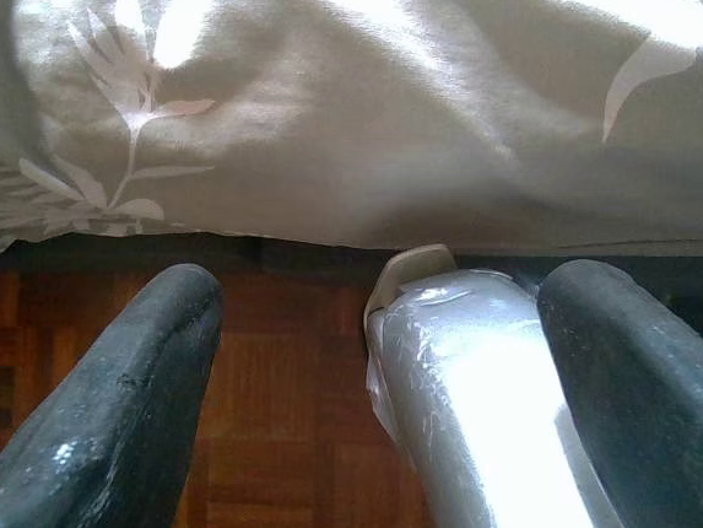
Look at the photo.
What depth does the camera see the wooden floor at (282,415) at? roughly 0.659 meters
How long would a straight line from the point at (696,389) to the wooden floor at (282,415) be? roughly 0.639 meters
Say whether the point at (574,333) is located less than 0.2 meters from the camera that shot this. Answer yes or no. yes
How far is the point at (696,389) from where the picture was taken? roughly 0.062 meters
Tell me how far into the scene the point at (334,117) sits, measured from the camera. roughly 0.188 meters
